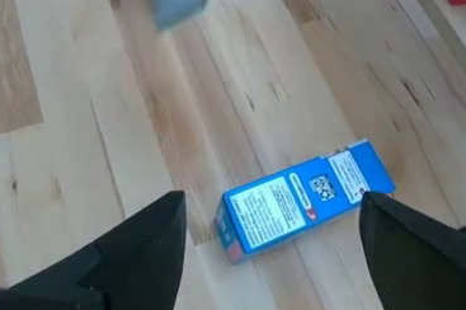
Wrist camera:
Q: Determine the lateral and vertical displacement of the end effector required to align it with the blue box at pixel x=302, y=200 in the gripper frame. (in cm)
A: 3.5 right and 8.3 down
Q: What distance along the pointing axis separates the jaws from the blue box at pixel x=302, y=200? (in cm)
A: 15.5
